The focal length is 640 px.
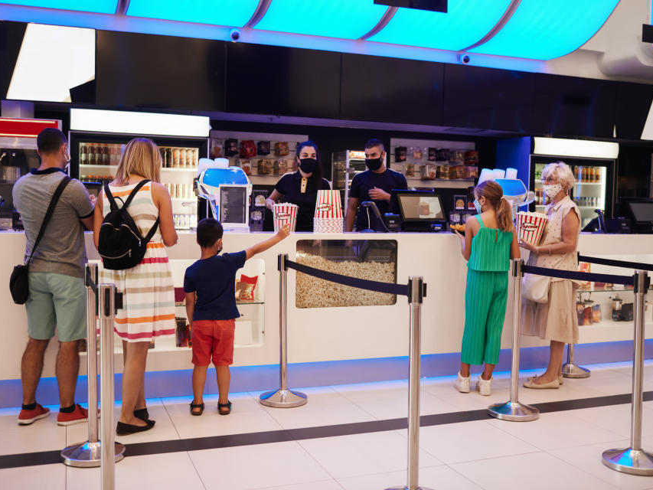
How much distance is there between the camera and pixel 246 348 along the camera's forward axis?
14.0ft

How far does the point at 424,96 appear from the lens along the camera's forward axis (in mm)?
7725

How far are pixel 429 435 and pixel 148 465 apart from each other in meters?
1.49

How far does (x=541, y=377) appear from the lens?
4611mm

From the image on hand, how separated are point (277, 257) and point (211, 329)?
2.34ft

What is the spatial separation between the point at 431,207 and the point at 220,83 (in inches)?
121

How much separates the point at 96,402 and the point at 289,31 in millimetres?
5304

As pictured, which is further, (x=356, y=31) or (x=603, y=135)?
(x=603, y=135)

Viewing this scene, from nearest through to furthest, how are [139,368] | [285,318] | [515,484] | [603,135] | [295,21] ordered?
[515,484] → [139,368] → [285,318] → [295,21] → [603,135]

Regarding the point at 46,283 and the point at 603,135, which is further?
the point at 603,135

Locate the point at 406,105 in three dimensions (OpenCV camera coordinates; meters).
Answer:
(0.95, -1.66, 7.65)

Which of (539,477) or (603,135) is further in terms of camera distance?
(603,135)

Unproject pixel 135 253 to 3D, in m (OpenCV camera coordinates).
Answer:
(-0.97, 0.04, 3.29)

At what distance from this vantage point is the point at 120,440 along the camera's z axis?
3.36m

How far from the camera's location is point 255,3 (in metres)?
6.72

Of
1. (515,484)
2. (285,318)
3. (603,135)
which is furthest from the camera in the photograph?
(603,135)

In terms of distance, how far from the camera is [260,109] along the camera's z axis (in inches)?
276

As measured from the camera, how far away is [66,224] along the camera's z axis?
351cm

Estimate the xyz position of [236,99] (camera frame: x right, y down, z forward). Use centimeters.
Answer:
(-96, -156, 692)

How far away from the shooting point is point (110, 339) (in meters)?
2.54

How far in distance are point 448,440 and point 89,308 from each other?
6.45 feet

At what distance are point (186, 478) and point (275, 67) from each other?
5110mm

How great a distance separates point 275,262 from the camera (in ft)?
14.2
